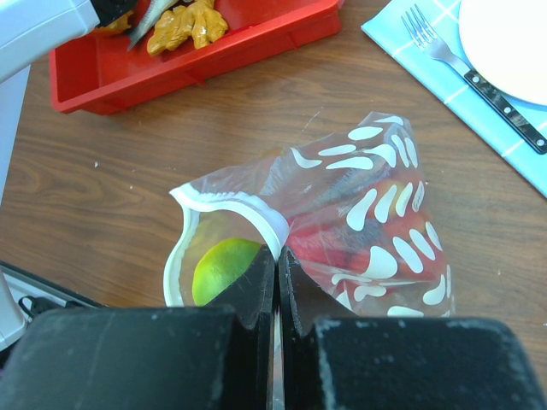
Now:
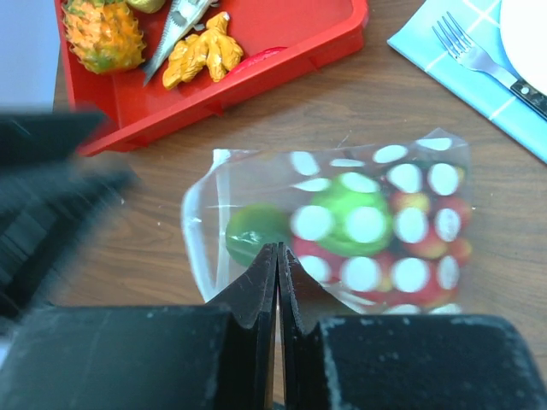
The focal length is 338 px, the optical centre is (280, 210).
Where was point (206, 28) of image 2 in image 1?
[194, 1]
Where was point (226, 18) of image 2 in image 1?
out of view
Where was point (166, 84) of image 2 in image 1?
[150, 51]
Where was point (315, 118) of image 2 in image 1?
[290, 93]
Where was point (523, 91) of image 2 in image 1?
[474, 80]
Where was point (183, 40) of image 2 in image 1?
[170, 10]
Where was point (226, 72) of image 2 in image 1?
[210, 43]
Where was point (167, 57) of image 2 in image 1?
[153, 25]
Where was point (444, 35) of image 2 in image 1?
[411, 25]
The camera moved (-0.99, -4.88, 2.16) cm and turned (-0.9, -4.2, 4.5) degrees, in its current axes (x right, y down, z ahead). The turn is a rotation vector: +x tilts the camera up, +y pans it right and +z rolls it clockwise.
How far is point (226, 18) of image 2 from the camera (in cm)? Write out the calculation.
Match in image 1: out of view, so can't triangulate
Depth by eye ~ 46.0 cm
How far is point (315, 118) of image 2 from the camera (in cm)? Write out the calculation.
Match in image 1: (290, 93)
Lens distortion: small
Corrected for the turn = (290, 93) rotated by (0.9, 4.2, -4.5) degrees = (305, 85)
Disparity in y = 85 - 118 = -33 px
Pixels from centre = 85 - 210 = -125 px
Depth = (focal length * move down - pixels from centre * move ahead) / disparity = (338 * (-4.88) - (-125) * 2.16) / (-33) = (-1649.44 - (-270)) / (-33) = -1379.44 / (-33) = 41.8 cm
